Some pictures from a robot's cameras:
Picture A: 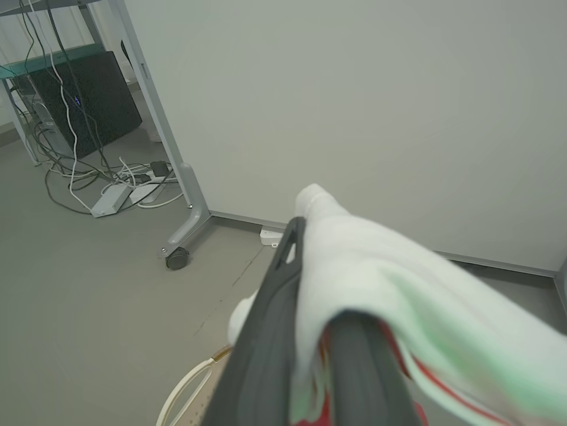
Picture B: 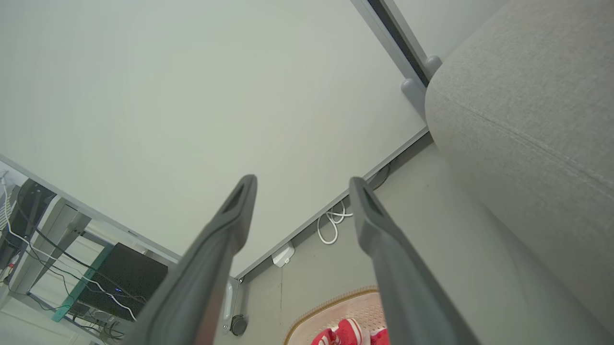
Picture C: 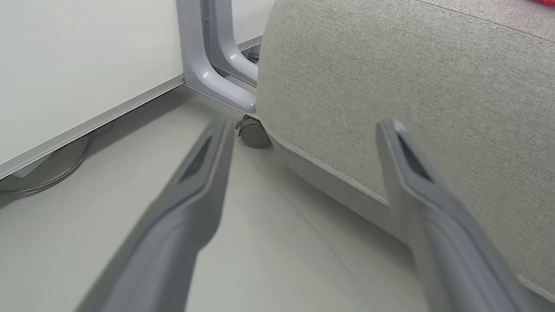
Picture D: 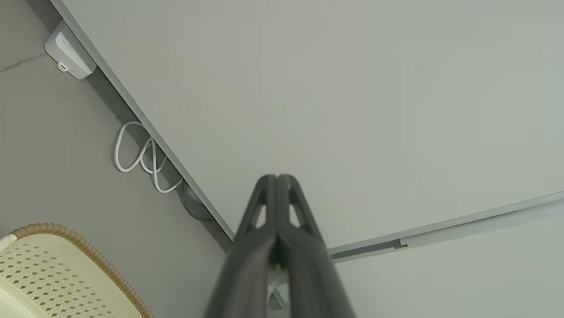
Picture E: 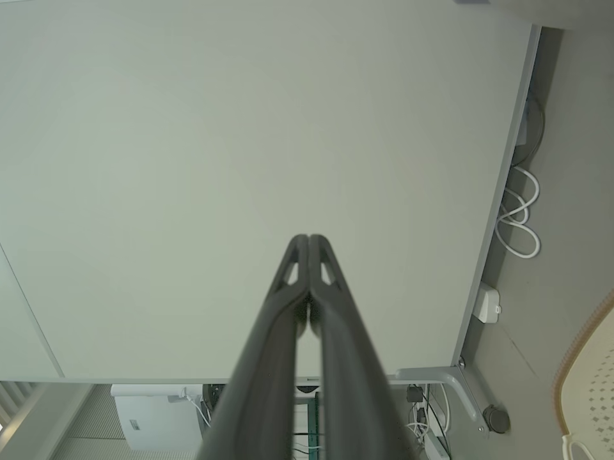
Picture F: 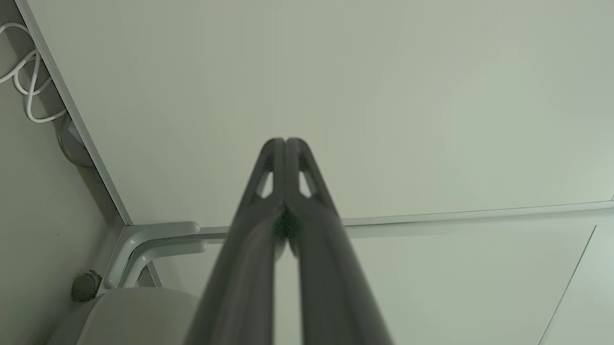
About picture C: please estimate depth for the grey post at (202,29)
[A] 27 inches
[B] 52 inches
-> [A] 27 inches
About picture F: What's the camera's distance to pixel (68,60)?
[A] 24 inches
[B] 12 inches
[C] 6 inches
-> [A] 24 inches
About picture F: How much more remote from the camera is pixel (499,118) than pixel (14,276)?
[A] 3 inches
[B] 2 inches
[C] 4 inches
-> [C] 4 inches
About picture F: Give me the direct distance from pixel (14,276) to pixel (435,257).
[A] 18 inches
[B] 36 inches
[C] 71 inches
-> [B] 36 inches
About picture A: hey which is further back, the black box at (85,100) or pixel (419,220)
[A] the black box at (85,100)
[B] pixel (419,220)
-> [A] the black box at (85,100)
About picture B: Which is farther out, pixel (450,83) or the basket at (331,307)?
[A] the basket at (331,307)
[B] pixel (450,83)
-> [A] the basket at (331,307)
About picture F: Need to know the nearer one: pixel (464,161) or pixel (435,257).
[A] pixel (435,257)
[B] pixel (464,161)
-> [B] pixel (464,161)
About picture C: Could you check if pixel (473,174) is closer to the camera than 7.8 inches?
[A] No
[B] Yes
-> [A] No
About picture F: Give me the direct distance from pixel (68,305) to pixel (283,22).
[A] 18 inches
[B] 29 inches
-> [B] 29 inches
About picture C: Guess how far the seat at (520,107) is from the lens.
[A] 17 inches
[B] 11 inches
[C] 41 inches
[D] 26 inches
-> [B] 11 inches
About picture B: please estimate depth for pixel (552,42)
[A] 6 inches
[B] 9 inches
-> [B] 9 inches
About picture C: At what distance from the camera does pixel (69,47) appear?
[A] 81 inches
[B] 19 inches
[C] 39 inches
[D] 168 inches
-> [B] 19 inches
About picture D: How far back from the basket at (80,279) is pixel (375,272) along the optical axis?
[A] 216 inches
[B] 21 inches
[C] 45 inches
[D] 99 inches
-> [B] 21 inches
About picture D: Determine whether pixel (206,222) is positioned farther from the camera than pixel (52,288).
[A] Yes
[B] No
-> [A] Yes
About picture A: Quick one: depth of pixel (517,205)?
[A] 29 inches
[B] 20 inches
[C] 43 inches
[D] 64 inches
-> [B] 20 inches
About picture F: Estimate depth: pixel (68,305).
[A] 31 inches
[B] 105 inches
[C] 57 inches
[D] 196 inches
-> [A] 31 inches
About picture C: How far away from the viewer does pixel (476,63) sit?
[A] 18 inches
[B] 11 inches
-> [B] 11 inches
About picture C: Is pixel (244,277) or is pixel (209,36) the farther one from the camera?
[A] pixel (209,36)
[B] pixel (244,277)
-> [A] pixel (209,36)
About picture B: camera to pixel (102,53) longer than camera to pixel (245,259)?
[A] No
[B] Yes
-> [A] No
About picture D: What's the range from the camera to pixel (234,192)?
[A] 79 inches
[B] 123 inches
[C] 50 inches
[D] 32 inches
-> [D] 32 inches
